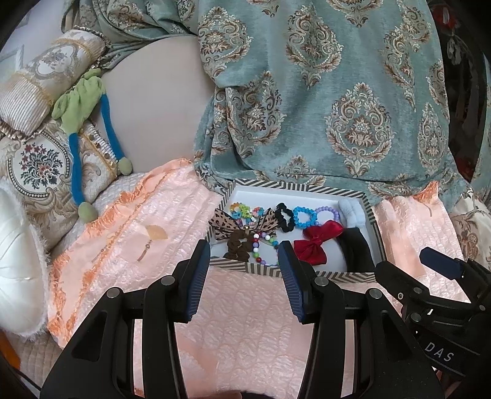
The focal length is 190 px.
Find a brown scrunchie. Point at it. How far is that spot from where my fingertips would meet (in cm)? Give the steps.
Where the fingertips would meet: pixel (242, 250), depth ≈ 13.1 cm
Brown scrunchie: pixel (239, 249), depth ≈ 32.3 cm
Ahead = object depth − fingertip depth = 32.3 − 13.1 = 19.2 cm
Right of the fingertips ≈ -0.6 cm
Down from the fingertips ≈ 5.0 cm
Total distance = √(ahead² + right² + down²) = √(19.2² + (-0.6)² + 5.0²) = 19.8 cm
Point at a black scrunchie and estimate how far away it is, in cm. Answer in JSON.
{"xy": [282, 222], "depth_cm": 35.6}
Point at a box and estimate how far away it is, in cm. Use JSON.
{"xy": [254, 193], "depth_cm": 46.9}
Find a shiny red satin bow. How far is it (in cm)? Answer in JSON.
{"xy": [309, 251], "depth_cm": 30.9}
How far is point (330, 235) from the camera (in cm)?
32.0
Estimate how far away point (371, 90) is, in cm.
36.9
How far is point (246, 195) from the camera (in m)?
0.464
